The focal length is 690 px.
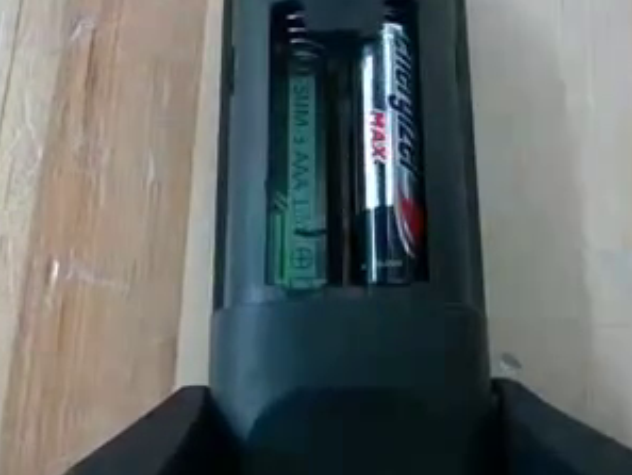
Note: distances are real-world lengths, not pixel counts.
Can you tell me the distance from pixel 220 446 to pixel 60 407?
40mm

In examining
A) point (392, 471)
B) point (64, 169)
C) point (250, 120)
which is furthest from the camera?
point (64, 169)

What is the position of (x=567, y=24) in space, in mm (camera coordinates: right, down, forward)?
(47, -39, 134)

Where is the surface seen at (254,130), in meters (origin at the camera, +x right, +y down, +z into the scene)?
(-0.009, -0.015, 0.103)

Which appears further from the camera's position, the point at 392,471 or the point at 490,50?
the point at 490,50

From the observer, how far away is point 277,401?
0.283 feet

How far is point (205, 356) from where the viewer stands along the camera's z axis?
117 mm

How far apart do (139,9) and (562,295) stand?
97mm

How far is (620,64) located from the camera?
0.131 meters

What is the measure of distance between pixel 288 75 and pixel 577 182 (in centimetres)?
5.5

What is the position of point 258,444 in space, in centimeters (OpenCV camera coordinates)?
(-0.7, 2.6, 8.5)

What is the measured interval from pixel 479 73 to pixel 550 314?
4.6 centimetres

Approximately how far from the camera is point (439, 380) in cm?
8.8

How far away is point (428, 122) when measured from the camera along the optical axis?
0.338ft

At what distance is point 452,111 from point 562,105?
3.4 cm

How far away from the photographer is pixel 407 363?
8.7 centimetres

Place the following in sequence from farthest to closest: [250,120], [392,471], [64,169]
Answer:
[64,169], [250,120], [392,471]

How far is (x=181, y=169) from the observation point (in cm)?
12.9

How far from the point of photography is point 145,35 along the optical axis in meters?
0.138

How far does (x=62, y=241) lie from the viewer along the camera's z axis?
0.411 ft

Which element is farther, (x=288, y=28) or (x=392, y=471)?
(x=288, y=28)

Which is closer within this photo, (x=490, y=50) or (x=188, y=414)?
(x=188, y=414)

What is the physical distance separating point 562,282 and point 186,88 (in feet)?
0.254
